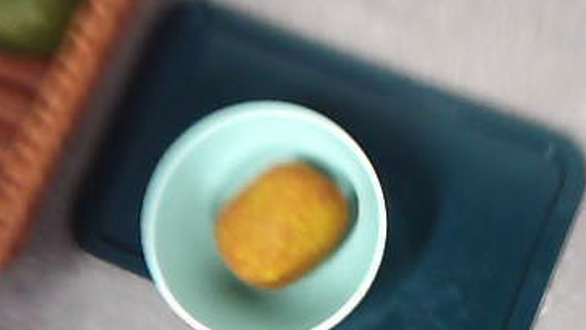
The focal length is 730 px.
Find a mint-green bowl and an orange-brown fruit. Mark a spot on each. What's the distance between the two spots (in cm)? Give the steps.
Mint-green bowl: pixel (180, 262), depth ≈ 37.5 cm
Orange-brown fruit: pixel (283, 221), depth ≈ 37.0 cm
Difference in the image plane ≈ 5.7 cm
Depth difference = 37.5 − 37.0 = 0.5 cm
Total distance = √(difference in the image plane² + depth difference²) = √(5.7² + 0.5²) = 5.7 cm
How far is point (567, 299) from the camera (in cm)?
40.0
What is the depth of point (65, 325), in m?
0.420
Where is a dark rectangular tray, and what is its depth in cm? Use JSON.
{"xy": [492, 226], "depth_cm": 40.5}
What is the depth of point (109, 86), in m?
0.439
